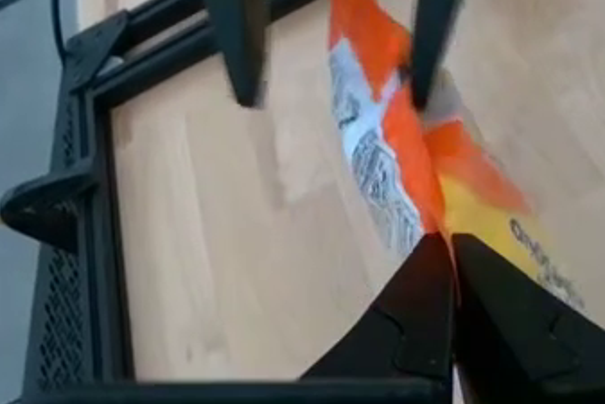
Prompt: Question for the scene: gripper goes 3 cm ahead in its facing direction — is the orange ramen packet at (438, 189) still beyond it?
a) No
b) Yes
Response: a

